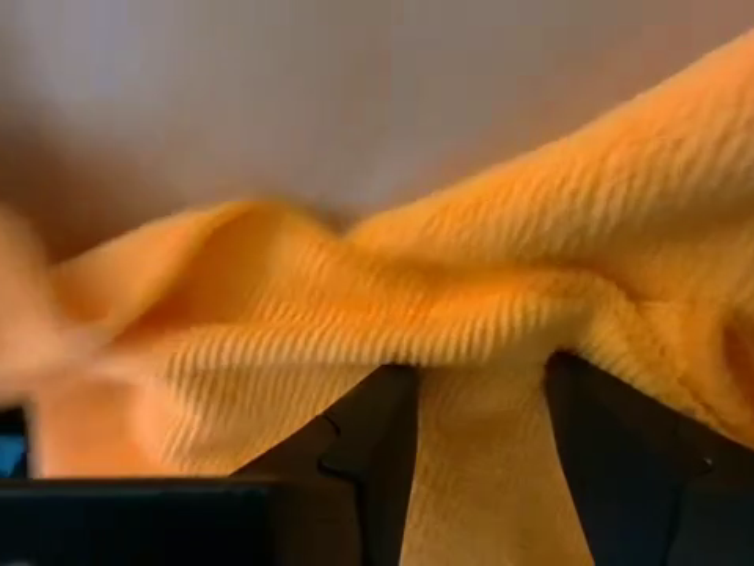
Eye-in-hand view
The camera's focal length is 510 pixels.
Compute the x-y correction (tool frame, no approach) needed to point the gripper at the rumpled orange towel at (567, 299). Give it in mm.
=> right: 12 / up: 22
